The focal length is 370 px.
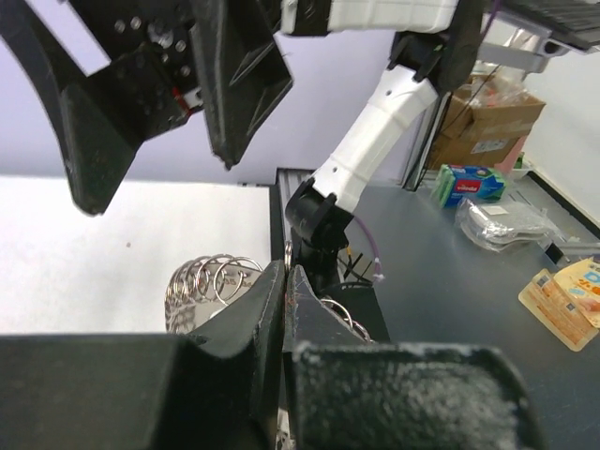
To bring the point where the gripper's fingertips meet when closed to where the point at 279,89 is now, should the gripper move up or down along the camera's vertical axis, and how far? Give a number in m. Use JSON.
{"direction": "up", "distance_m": 0.096}

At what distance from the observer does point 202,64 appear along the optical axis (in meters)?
0.167

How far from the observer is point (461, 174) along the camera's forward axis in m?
0.753

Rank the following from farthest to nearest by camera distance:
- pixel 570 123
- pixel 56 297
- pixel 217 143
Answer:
pixel 570 123
pixel 56 297
pixel 217 143

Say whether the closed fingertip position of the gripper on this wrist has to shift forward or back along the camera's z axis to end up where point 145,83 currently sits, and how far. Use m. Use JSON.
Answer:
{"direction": "forward", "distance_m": 0.066}

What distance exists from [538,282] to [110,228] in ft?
2.303

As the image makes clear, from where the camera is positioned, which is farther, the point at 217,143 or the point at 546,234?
the point at 546,234

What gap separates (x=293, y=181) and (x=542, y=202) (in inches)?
86.57

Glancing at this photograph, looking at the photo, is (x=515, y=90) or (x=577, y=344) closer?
(x=577, y=344)

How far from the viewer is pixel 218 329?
0.081 metres

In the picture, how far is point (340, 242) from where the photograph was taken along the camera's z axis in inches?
21.09

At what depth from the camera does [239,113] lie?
0.178 m

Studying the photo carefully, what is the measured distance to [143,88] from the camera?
8.57 inches

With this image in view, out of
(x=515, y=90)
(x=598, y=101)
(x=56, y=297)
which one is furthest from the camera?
(x=598, y=101)

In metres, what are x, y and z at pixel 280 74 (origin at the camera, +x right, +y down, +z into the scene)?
(-0.010, -0.087, 0.207)

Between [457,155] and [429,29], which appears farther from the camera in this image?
[457,155]

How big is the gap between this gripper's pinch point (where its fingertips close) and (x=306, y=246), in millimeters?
409

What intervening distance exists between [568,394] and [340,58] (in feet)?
2.108

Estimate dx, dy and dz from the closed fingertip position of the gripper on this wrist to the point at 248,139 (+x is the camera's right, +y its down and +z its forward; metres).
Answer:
(-0.019, -0.062, 0.034)

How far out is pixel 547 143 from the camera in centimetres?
245.5

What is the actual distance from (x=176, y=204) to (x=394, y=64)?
0.461 m

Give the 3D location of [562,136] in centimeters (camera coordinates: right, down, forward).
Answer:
(169.6, -59.3, 233.2)

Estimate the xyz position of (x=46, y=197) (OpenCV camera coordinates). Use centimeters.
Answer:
(-47.1, -5.9, 68.3)

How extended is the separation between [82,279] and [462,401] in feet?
2.009

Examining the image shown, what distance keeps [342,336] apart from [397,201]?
2.465 feet

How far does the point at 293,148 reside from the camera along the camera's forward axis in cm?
80.9

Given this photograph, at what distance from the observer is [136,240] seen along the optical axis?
0.618m
